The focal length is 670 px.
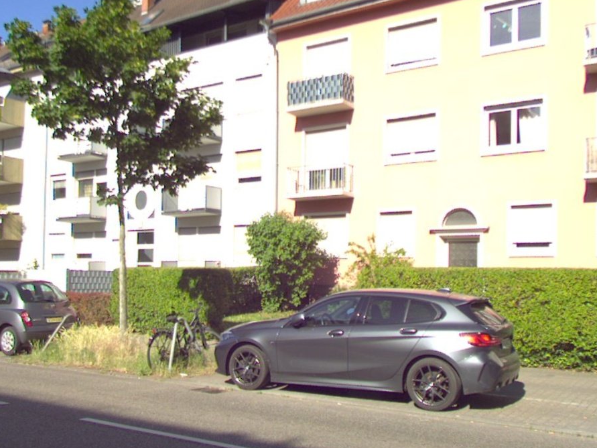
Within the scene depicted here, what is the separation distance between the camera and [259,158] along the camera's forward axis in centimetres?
2497

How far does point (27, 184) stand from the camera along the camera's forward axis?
105 ft

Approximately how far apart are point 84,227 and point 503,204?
18404 mm

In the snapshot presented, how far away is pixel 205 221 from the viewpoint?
2603 cm

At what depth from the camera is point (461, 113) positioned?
20994 millimetres

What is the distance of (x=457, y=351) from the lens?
8.01 m

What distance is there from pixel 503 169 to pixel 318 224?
6.44 meters

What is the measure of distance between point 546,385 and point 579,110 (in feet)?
36.9

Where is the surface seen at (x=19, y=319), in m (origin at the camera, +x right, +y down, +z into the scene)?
(-5.54, 1.83, 12.76)

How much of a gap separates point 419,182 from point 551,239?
4.25 m

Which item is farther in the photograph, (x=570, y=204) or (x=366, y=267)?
(x=366, y=267)

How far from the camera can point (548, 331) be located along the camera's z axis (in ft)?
38.5

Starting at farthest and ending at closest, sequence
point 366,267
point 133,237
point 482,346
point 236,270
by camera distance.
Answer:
point 133,237
point 236,270
point 366,267
point 482,346

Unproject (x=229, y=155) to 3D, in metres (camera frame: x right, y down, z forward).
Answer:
(-2.70, -2.56, 25.67)

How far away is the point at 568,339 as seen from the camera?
11.6 m

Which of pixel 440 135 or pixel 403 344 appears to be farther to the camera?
pixel 440 135

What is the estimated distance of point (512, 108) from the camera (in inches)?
806

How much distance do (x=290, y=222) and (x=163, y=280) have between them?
26.6 ft

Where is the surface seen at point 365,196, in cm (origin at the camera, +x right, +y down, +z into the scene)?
(218, -87, 2252)

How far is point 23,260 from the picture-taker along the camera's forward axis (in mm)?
31921

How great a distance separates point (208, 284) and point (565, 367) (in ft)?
26.2

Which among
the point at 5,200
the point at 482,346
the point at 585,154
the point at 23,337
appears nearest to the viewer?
the point at 482,346

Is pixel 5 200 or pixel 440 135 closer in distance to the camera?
pixel 440 135
